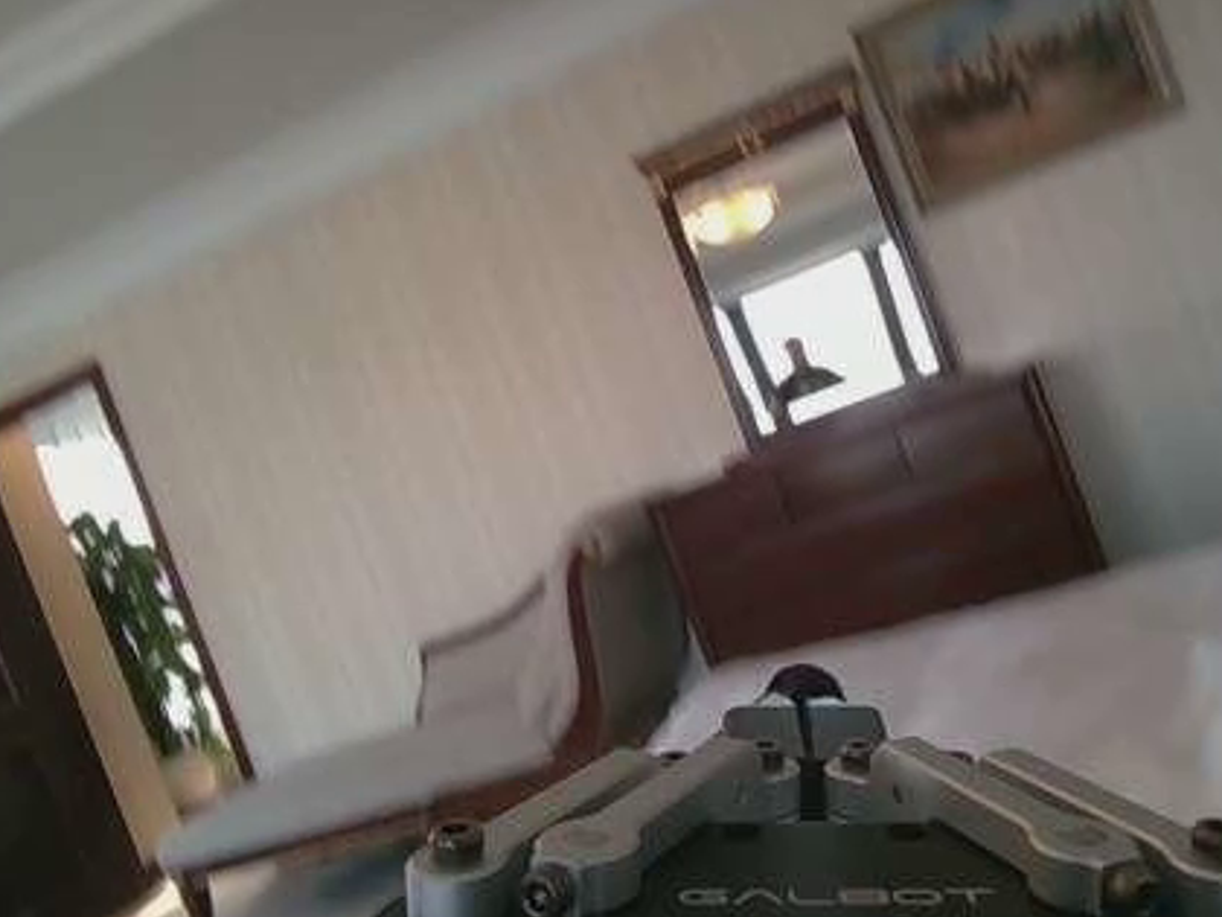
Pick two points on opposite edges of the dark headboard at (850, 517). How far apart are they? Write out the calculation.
True size ≈ 111.2 cm
Edges: (674, 564), (1065, 462)
Size in the image = √((1065 - 674)² + (564 - 462)²) = 404 px
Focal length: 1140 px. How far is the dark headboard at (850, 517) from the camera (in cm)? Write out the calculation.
Distance = focal length · true size / size in the image = 1140 · 111.2 / 404 = 313.8 cm
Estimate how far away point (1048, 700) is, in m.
1.092
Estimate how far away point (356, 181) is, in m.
3.889
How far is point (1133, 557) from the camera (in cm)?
334.9
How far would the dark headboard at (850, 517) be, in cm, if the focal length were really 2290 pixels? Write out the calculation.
Distance = focal length · true size / size in the image = 2290 · 111.2 / 404 = 630.3 cm
